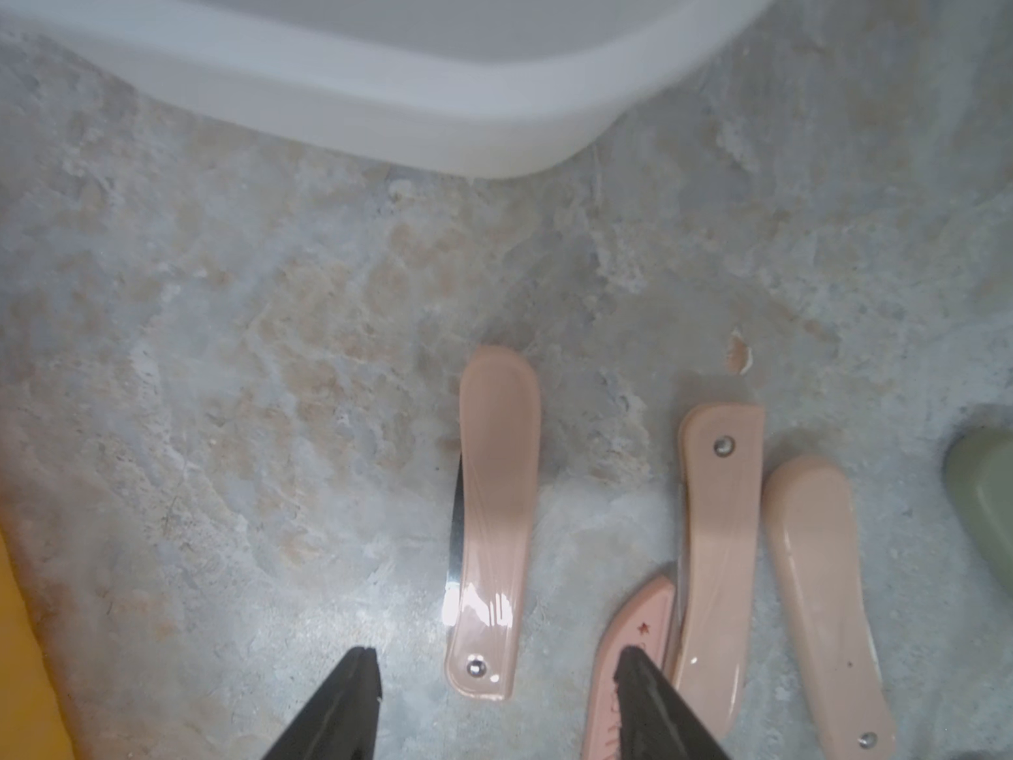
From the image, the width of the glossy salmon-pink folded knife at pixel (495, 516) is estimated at 0.023 metres.
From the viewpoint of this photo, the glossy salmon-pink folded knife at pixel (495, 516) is 0.128 metres away.
